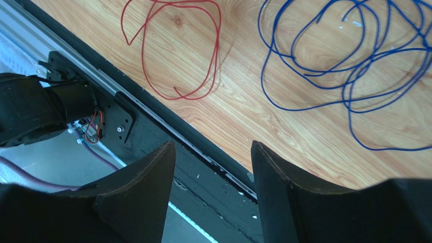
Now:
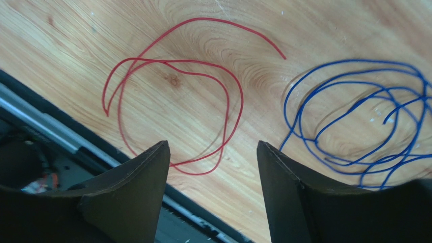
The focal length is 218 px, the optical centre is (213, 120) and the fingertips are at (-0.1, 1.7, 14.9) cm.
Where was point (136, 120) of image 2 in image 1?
[154, 60]
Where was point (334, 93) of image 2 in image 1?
[301, 6]
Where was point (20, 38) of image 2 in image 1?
[83, 7]
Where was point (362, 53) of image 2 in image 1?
out of view
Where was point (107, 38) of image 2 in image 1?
out of view
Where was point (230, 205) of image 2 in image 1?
[229, 134]
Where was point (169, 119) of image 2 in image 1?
[176, 55]
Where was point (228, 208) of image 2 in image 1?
[228, 138]
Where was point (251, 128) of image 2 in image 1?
[238, 53]
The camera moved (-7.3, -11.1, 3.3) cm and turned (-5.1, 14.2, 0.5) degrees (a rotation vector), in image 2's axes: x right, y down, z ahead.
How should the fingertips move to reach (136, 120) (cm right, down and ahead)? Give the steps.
Match in image 1: (154, 60)
Lens distortion: small
Corrected for the turn = (154, 60) rotated by (5.1, -14.2, -0.5) degrees = (87, 31)
Parallax in y = 31 − 120 = -89 px
Pixels from centre = 31 − 120 = -89 px
Depth = (focal length × move down − pixels from centre × move ahead) / parallax = (218 × (-11.1) − (-89) × 3.3) / (-89) = (-2419.8 − (-293.7)) / (-89) = -2126.1 / (-89) = 23.9 cm
Right of the camera = (x − centre x) × depth / focal length = (136 − 213) × 23.9 / 218 = -8.4 cm
Down from the camera = (y − centre y) × depth / focal length = (120 − 120) × 23.9 / 218 = 0.0 cm
From the fingertips = (right, down, depth) − fingertips = (-8.4, 0.0, 23.9) − (-0.1, 1.7, 14.9) = (-8.3, -1.7, 9.0) cm
Between the fingers? no
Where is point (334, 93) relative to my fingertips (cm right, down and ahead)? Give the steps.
Match in image 1: (301, 6)
Lens distortion: small
Corrected for the turn = (301, 6) rotated by (5.1, -14.2, -0.5) degrees = (245, -12)
Parallax in y = -12 − 93 = -105 px
Pixels from centre = -12 − 120 = -132 px
Depth = (focal length × move down − pixels from centre × move ahead) / parallax = (218 × (-11.1) − (-132) × 3.3) / (-105) = (-2419.8 − (-435.6)) / (-105) = -1984.2 / (-105) = 18.9 cm
Right of the camera = (x − centre x) × depth / focal length = (334 − 213) × 18.9 / 218 = 10.5 cm
Down from the camera = (y − centre y) × depth / focal length = (93 − 120) × 18.9 / 218 = -2.3 cm
From the fingertips = (right, down, depth) − fingertips = (10.5, -2.3, 18.9) − (-0.1, 1.7, 14.9) = (10.6, -4.0, 4.0) cm
Between the fingers? no
